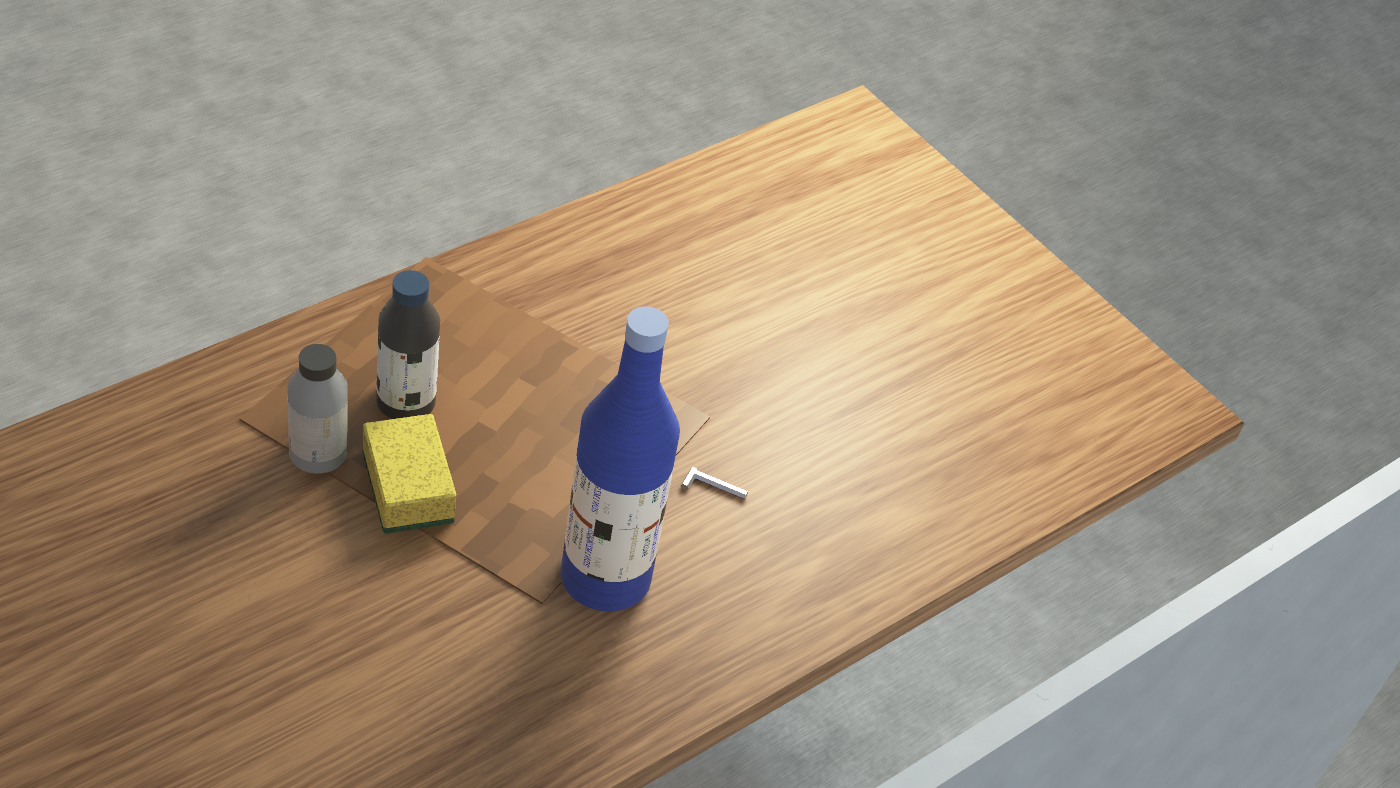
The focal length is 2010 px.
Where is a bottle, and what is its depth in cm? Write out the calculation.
Pixel: (408, 349)
Endpoints: (378, 343), (438, 345)
Size in pixels = sqrt((438 - 378)^2 + (345 - 343)^2) = 60 px
Actual size ≈ 5.0 cm
Depth = focal length * actual size / size in pixels = 2010 * 5.0 / 60 = 167.5 cm
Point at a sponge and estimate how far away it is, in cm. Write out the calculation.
Pixel: (408, 473)
Endpoints: (395, 419), (423, 527)
Size in pixels = sqrt((423 - 395)^2 + (527 - 419)^2) = 112 px
Actual size ≈ 9.8 cm
Depth = focal length * actual size / size in pixels = 2010 * 9.8 / 112 = 175.9 cm
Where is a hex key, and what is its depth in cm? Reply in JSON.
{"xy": [712, 482], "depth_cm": 174.7}
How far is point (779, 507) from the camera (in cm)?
174.5
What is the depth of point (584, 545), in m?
1.591
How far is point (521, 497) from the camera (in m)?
1.711
